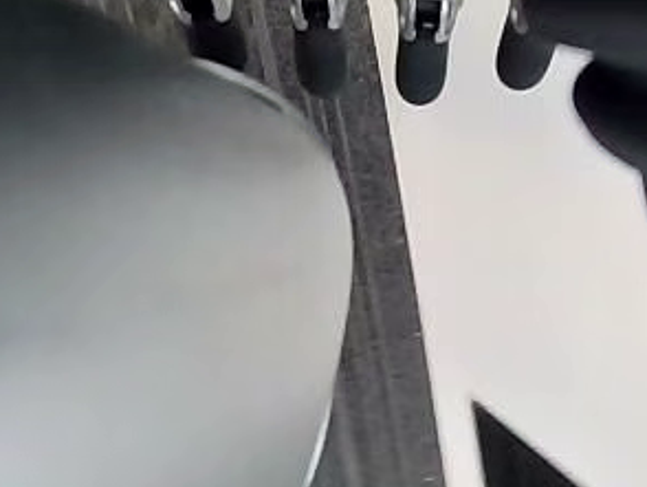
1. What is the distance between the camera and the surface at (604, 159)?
35.4 cm
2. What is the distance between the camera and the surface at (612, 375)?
39.6 cm
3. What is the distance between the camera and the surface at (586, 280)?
40.6 cm
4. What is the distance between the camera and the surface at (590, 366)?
42.6 cm
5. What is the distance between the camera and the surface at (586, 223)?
39.1 cm
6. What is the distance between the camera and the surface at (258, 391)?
6.7 cm
